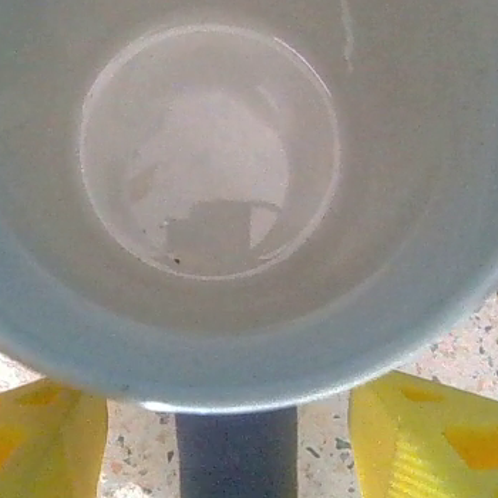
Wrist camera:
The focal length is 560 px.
- The gripper should point straight at the mug at (x=211, y=128). How far must it move in each in-plane direction? Round it.
- 0 cm to the left; 2 cm up
- In gripper-forward terms, how far away is the mug at (x=211, y=128) from the tips? Round it.
- around 7 cm
